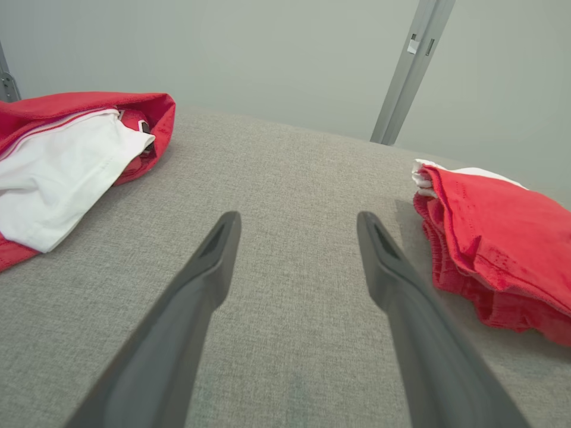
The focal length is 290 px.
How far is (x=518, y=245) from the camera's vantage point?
18.2cm

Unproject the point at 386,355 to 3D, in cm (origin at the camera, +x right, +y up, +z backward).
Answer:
(6.2, -8.7, -17.9)

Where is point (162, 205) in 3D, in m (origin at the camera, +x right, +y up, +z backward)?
(-0.101, 0.007, -0.242)

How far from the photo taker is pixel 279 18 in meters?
0.609

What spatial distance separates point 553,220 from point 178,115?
16.44 inches

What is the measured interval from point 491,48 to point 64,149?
80.0 centimetres

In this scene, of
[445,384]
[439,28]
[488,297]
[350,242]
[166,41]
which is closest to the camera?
[445,384]

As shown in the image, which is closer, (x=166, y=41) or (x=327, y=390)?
(x=327, y=390)

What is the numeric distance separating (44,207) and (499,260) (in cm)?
28.5

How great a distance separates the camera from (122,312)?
0.572ft

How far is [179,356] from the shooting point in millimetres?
64

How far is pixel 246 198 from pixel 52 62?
79.8 centimetres

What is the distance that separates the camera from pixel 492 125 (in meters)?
0.708

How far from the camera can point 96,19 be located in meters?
0.640

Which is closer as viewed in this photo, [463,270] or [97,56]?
[463,270]

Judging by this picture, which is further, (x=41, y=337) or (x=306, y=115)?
(x=306, y=115)

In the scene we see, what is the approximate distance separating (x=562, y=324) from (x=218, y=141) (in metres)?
0.340

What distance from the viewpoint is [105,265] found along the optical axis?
0.638 feet

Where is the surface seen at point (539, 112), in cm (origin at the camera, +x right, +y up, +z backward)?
(62.3, 24.9, -67.5)

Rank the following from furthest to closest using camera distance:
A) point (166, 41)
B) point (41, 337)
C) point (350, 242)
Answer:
point (166, 41)
point (350, 242)
point (41, 337)

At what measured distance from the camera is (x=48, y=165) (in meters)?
0.209

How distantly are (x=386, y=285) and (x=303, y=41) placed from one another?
684 mm

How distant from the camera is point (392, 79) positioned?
66.4cm
